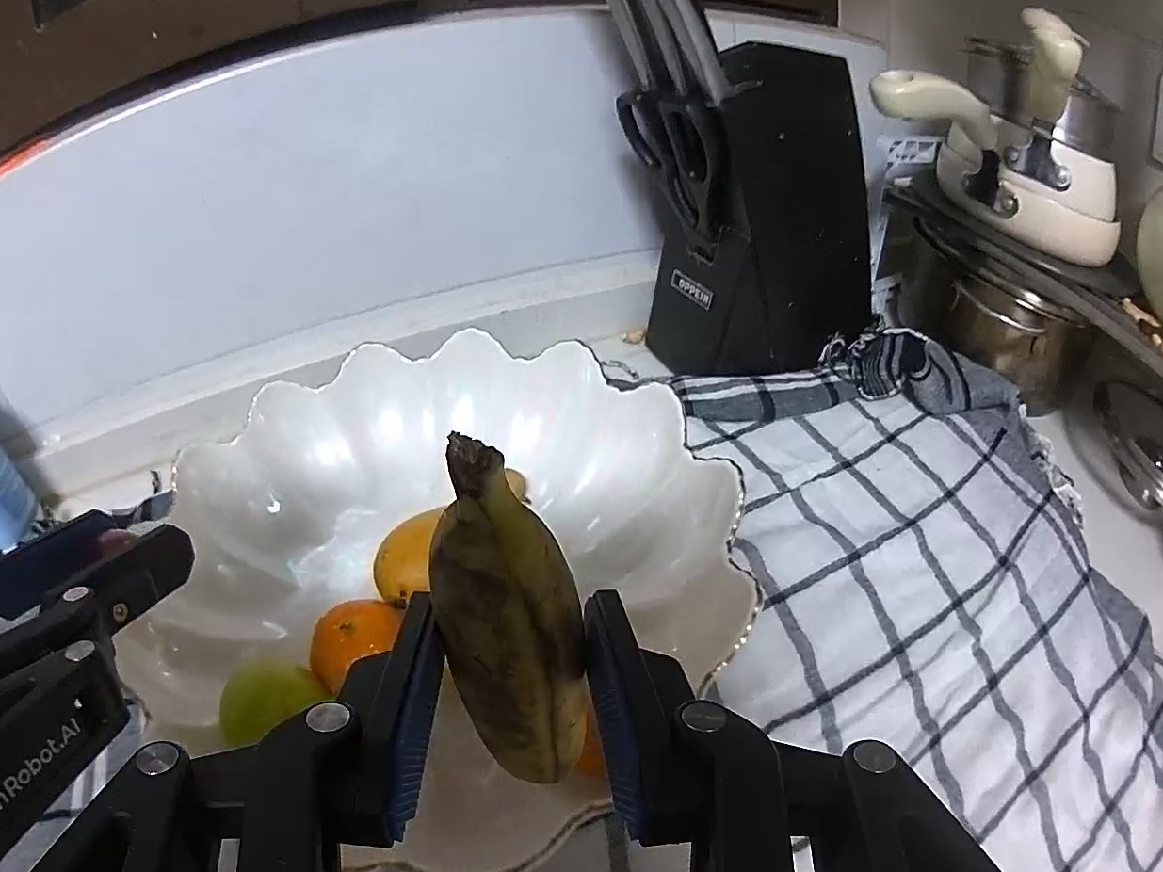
Would nudging the camera leftward bring the orange seen at (x=354, y=629) closer to the middle of the view? Answer in JSON. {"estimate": "yes"}
Suppose both were swapped for identical balls at the same spots. Which ball would appear tinier, the overripe banana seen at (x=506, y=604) or the orange seen at (x=354, y=629)? Answer in JSON. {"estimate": "the orange"}
Which direction should the overripe banana be pushed, away from the camera or toward the camera, so it ends up the same distance from the lens as the orange seen at (x=354, y=629)? Answer in JSON. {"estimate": "away from the camera"}
